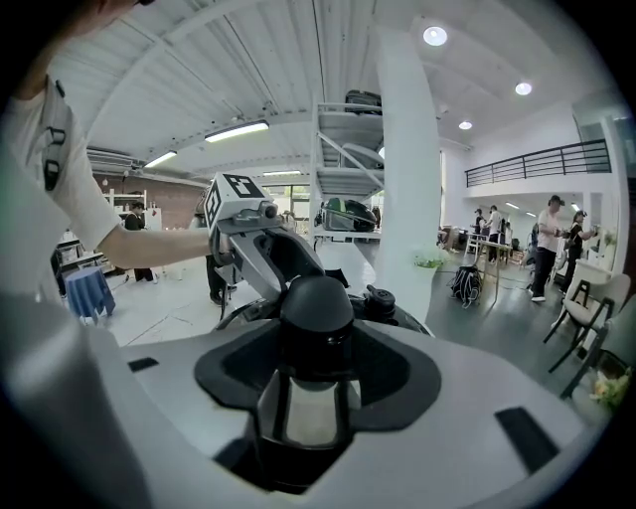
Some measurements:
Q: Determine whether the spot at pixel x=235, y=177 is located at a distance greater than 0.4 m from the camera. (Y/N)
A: N.
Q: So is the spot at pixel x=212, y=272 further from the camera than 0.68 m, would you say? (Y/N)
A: Y.
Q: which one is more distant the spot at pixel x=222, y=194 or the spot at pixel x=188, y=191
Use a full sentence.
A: Of the two, the spot at pixel x=222, y=194 and the spot at pixel x=188, y=191, the farther is the spot at pixel x=188, y=191.
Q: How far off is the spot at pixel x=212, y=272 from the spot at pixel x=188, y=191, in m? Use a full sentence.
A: distance from the spot at pixel x=188, y=191 to the spot at pixel x=212, y=272 is roughly 5.23 m
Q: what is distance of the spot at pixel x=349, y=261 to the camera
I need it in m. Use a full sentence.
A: From the viewpoint of this photo, the spot at pixel x=349, y=261 is 1.75 m away.
